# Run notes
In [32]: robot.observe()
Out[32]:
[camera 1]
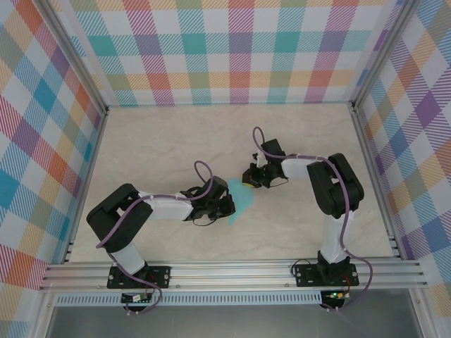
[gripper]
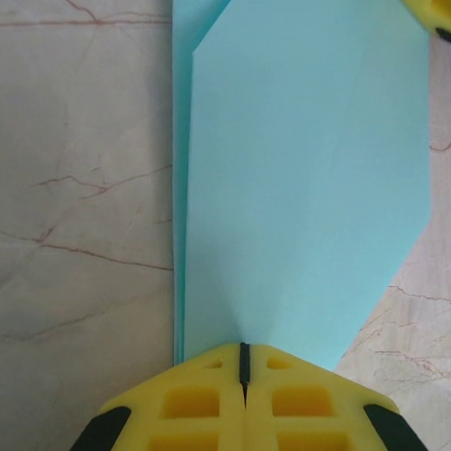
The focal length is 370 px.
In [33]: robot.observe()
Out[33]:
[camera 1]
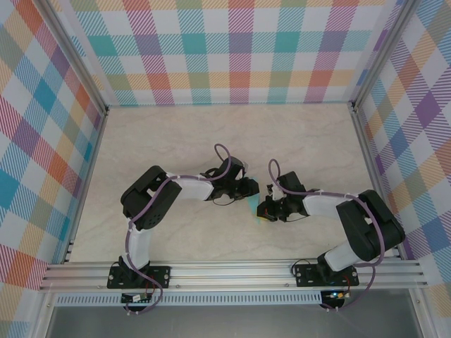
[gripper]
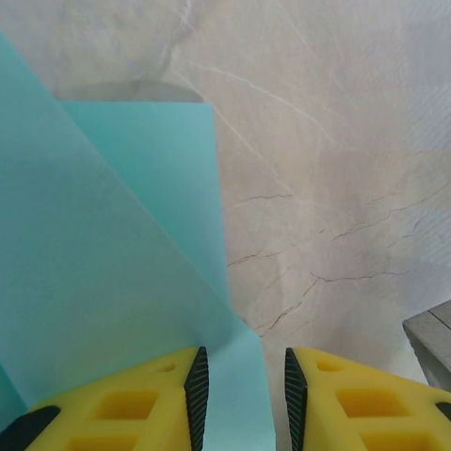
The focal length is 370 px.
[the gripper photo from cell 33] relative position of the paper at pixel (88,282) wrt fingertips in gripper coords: 1.3 in left; 1.2 in up; 0.2 in back
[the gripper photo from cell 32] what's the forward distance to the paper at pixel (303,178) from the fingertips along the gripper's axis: 1.2 in
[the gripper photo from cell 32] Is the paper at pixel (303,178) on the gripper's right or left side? Right
